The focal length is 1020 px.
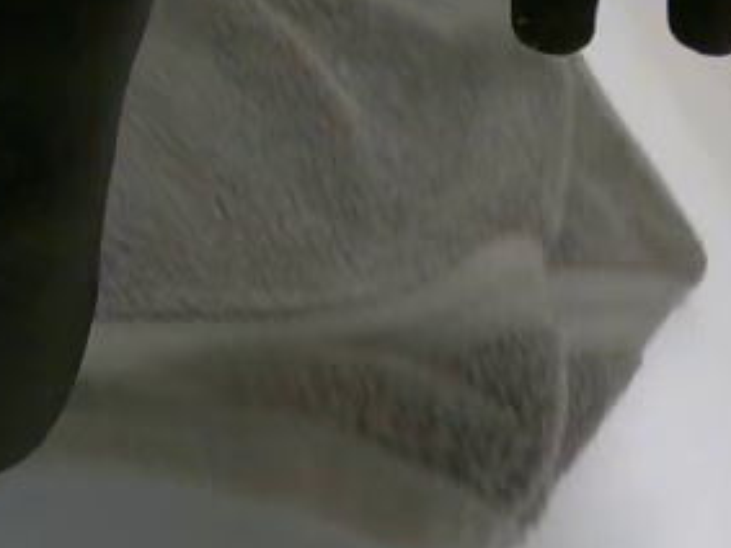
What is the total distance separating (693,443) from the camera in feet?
1.180

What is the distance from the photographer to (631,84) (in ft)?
1.785

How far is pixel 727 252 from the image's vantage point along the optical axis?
0.492m

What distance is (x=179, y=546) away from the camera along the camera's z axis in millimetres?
209

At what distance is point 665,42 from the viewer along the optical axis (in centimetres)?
63.4

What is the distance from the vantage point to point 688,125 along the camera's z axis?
56.7 cm

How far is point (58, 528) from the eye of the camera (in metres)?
0.198

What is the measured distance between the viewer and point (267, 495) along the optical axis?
23.1 centimetres
